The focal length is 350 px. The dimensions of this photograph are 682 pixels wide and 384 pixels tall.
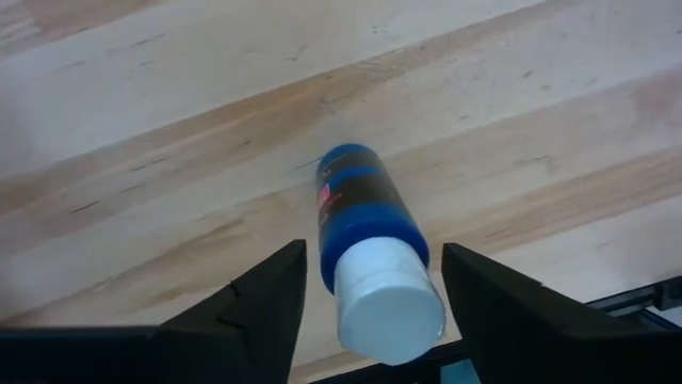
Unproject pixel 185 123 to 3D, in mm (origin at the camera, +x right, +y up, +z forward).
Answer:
(-71, 32, 154)

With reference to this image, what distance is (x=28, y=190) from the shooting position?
0.529 feet

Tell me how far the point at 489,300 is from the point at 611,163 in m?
0.156

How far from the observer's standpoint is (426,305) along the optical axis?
8.2 centimetres

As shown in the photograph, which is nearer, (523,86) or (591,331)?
(591,331)

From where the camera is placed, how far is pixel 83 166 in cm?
15.9

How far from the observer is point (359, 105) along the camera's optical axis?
0.518 ft

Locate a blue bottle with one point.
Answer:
(364, 228)

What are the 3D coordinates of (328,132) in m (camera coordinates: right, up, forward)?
(-0.007, 0.029, 0.162)

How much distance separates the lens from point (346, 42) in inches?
5.76

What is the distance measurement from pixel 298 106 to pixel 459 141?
0.261ft

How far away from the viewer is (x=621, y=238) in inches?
8.04

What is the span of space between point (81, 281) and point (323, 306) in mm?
133

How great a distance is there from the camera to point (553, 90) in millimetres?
163

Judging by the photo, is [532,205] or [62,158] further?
[532,205]

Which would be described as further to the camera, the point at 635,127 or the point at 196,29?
the point at 635,127

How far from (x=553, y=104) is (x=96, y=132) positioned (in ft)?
0.700

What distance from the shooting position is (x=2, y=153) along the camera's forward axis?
0.502 ft
